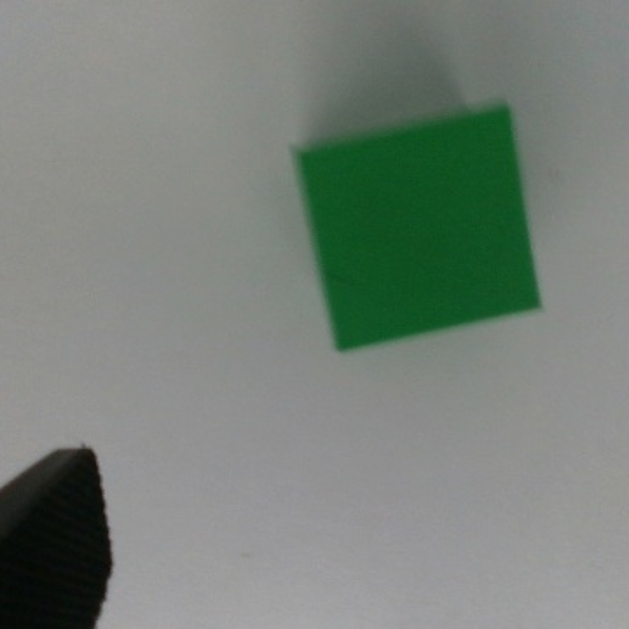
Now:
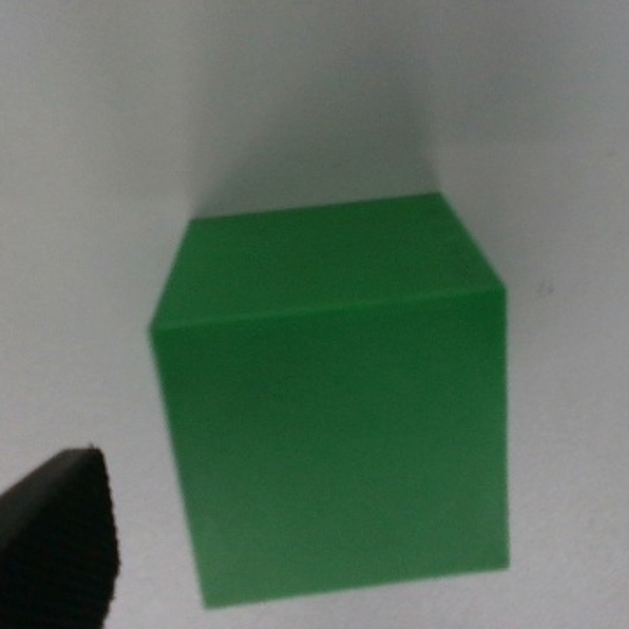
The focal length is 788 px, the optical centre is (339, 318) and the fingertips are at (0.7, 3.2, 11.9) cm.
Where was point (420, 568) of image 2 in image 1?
[481, 309]
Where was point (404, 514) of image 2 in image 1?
[465, 269]
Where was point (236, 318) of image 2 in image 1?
[346, 145]
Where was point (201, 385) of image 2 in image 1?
[330, 192]
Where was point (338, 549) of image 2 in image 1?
[424, 299]
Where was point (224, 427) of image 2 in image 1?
[345, 219]
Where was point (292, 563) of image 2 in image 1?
[394, 312]
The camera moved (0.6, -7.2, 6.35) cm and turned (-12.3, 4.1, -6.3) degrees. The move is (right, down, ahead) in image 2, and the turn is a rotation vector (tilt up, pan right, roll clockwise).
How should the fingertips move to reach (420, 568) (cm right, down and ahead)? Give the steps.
In image 1: (481, 309)
Lens distortion: small
With the camera's turn undone = (481, 309) rotated by (12.3, -4.1, 6.3) degrees = (436, 151)
Shift in y = 151 − 568 = -417 px
Pixels from centre = 151 − 318 = -167 px
Depth = (focal length × move down − pixels from centre × move ahead) / shift = (788 × (-7.2) − (-167) × 6.35) / (-417) = (-5673.6 − (-1060.45)) / (-417) = -4613.15 / (-417) = 11.1 cm
Right of the camera = (x − centre x) × depth / focal length = (420 − 339) × 11.1 / 788 = 1.1 cm
Down from the camera = (y − centre y) × depth / focal length = (568 − 318) × 11.1 / 788 = 3.5 cm
From the fingertips = (right, down, depth) − fingertips = (1.1, 3.5, 11.1) − (0.7, 3.2, 11.9) = (0.4, 0.3, -0.8) cm
Between the fingers? yes
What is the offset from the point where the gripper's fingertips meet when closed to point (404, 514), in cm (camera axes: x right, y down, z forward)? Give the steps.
In image 1: (465, 269)
Lens distortion: small
With the camera's turn undone = (465, 269) rotated by (12.3, -4.1, 6.3) degrees = (425, 107)
Shift in y = 107 − 514 = -407 px
Pixels from centre = 107 − 318 = -211 px
Depth = (focal length × move down − pixels from centre × move ahead) / shift = (788 × (-7.2) − (-211) × 6.35) / (-407) = (-5673.6 − (-1339.85)) / (-407) = -4333.75 / (-407) = 10.6 cm
Right of the camera = (x − centre x) × depth / focal length = (404 − 339) × 10.6 / 788 = 0.9 cm
Down from the camera = (y − centre y) × depth / focal length = (514 − 318) × 10.6 / 788 = 2.6 cm
From the fingertips = (right, down, depth) − fingertips = (0.9, 2.6, 10.6) − (0.7, 3.2, 11.9) = (0.2, -0.6, -1.3) cm
Between the fingers? yes
